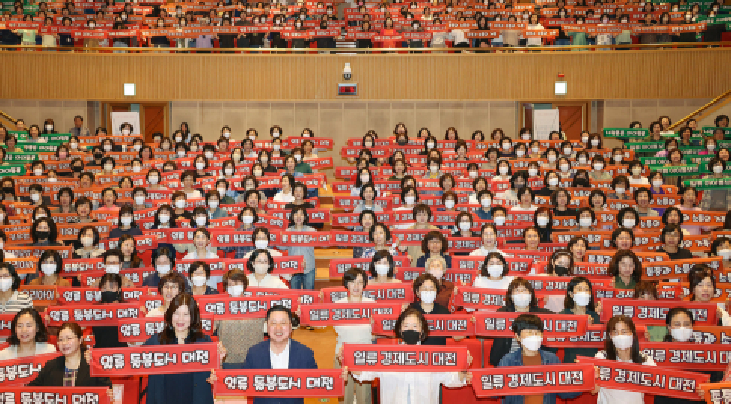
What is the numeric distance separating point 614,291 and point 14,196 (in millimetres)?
8565

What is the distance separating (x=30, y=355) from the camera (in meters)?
5.29

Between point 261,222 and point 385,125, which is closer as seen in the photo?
point 261,222

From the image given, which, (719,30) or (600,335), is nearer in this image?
(600,335)

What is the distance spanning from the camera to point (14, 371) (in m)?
5.06

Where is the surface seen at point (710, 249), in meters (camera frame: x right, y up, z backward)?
(3.92, -0.54, -8.41)

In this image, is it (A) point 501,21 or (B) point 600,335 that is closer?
(B) point 600,335

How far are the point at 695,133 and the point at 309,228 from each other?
10253 mm

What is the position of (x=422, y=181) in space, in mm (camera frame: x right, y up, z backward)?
(972, 345, -12347)

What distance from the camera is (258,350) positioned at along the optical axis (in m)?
5.18

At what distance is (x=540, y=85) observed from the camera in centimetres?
1930

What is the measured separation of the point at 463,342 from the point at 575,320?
1.04 metres

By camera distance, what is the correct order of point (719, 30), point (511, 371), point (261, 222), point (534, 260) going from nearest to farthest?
point (511, 371)
point (534, 260)
point (261, 222)
point (719, 30)

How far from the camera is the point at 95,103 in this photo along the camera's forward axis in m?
19.1

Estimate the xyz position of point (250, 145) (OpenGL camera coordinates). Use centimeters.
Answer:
(-230, 113, -1430)

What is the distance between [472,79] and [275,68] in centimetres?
526

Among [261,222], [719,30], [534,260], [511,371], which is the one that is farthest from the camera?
[719,30]

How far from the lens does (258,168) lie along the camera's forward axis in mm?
12240

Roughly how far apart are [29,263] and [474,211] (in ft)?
20.7

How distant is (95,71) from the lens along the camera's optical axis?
1876cm

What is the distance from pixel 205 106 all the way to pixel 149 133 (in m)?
1.80

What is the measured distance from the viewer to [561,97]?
63.4 ft

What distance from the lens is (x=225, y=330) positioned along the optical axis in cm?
624
